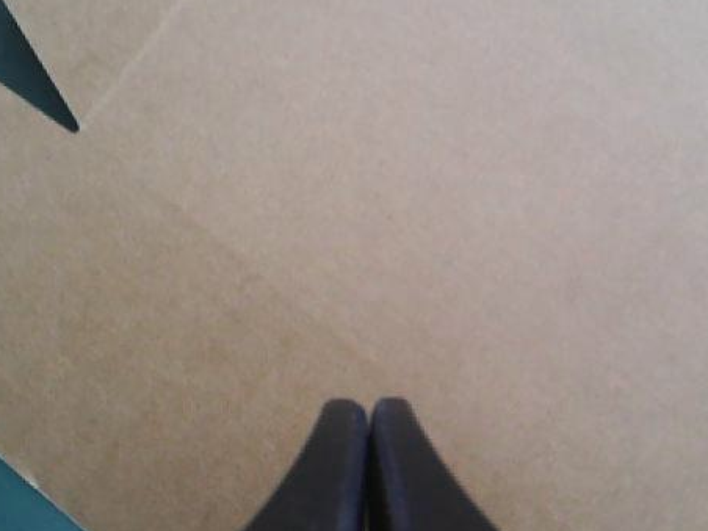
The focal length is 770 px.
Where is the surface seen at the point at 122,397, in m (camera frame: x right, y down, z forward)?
(-0.078, 0.044, 0.263)

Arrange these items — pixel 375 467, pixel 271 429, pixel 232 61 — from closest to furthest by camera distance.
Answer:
pixel 375 467, pixel 271 429, pixel 232 61

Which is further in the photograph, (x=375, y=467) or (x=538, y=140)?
(x=538, y=140)

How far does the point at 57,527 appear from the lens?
24.9cm

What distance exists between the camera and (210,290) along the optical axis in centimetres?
27.7

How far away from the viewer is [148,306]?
0.895ft

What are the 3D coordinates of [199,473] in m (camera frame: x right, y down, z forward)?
(-0.051, 0.069, 0.258)

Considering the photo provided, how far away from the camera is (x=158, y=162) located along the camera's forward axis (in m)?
0.29

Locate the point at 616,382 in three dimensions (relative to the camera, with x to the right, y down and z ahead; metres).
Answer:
(0.094, 0.042, 0.278)

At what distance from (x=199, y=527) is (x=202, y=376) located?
4.8 centimetres

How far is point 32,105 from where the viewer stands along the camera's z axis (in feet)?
0.96

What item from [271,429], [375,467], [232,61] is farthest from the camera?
[232,61]

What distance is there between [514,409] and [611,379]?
0.04 meters

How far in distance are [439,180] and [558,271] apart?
5.7cm

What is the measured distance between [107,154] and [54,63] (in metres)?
0.04

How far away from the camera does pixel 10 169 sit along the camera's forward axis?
28.4cm

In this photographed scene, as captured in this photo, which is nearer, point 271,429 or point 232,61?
point 271,429

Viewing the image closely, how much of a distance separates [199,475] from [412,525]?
0.19 meters

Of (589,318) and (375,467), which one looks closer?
(375,467)

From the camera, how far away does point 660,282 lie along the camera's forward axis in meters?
0.29

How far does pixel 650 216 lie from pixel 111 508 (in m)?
0.22

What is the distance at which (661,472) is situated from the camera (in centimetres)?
27.0

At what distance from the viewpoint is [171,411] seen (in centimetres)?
26.3
